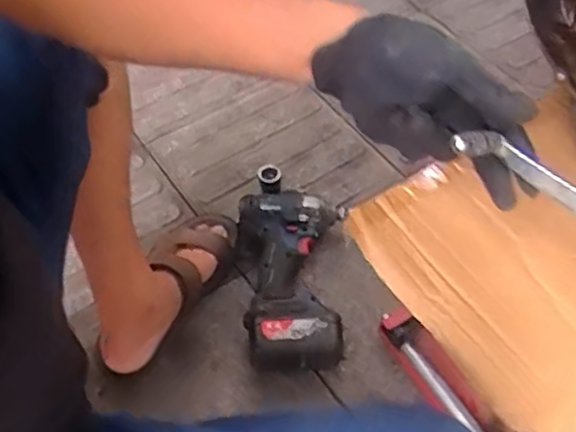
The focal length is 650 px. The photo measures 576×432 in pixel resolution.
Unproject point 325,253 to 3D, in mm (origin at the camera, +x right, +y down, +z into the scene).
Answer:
(50, 50, 862)

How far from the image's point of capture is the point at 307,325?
0.77 metres

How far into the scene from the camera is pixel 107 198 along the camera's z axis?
2.277 ft

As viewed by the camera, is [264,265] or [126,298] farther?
[264,265]

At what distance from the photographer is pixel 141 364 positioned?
2.475ft

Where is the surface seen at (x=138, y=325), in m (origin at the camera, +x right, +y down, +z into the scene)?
(-0.171, 0.125, 0.745)

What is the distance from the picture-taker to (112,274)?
2.359ft

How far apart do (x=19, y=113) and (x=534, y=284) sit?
430 mm

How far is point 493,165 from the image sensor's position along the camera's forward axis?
453 mm

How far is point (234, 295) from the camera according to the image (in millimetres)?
884

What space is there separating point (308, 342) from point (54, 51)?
1.395ft

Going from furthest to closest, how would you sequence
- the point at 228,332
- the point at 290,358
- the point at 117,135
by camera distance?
1. the point at 228,332
2. the point at 290,358
3. the point at 117,135

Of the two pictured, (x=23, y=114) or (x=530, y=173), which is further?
(x=23, y=114)

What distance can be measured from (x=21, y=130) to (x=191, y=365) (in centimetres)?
41.5

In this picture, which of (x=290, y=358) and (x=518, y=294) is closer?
(x=518, y=294)

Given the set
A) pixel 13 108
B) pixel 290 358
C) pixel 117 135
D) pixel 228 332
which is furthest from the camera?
pixel 228 332

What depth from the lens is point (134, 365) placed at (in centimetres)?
74.5

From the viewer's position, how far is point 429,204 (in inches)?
21.85

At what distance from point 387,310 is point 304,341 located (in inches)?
4.76

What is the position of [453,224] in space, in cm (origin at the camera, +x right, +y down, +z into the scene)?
(14.1, 0.7, 54.7)

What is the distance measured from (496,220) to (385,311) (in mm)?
317

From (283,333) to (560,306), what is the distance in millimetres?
354

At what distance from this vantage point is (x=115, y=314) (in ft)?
2.38
